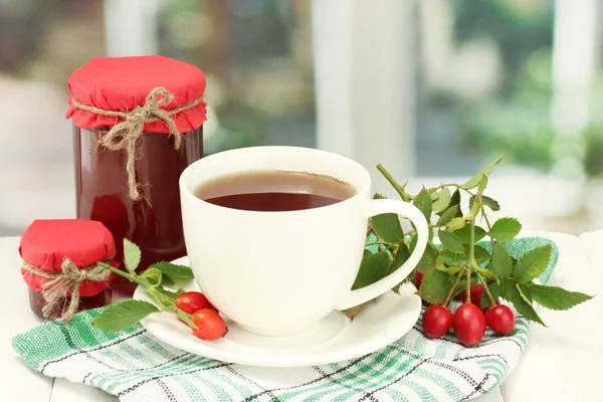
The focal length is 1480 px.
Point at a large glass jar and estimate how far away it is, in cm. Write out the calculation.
Position in the image: (136, 148)
Edges: (132, 290), (136, 57)
Span in the image = √((136 - 132)² + (290 - 57)²) = 233 px
Actual span ≈ 13.3 cm
Distance from the camera = focal length × actual span / span in the image = 1480 × 13.3 / 233 = 84.5 cm
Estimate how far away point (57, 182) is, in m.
1.05
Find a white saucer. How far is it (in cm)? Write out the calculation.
Position in the image: (296, 346)
Edges: (152, 334), (411, 328)
Span in the image = √((411 - 152)² + (334 - 328)²) = 259 px
Actual span ≈ 13.6 cm
Distance from the camera = focal length × actual span / span in the image = 1480 × 13.6 / 259 = 77.7 cm
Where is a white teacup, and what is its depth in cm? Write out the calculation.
Position in the image: (284, 243)
Edges: (184, 235), (421, 251)
Span in the image = √((421 - 184)² + (251 - 235)²) = 238 px
Actual span ≈ 12.2 cm
Distance from the camera = focal length × actual span / span in the image = 1480 × 12.2 / 238 = 75.9 cm
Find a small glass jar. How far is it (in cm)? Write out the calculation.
Position in the image: (66, 265)
Edges: (63, 317), (69, 219)
Span in the image = √((69 - 63)² + (317 - 219)²) = 98 px
Actual span ≈ 5.4 cm
Distance from the camera = focal length × actual span / span in the image = 1480 × 5.4 / 98 = 81.6 cm
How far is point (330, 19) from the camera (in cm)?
101.4
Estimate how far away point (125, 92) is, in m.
0.82
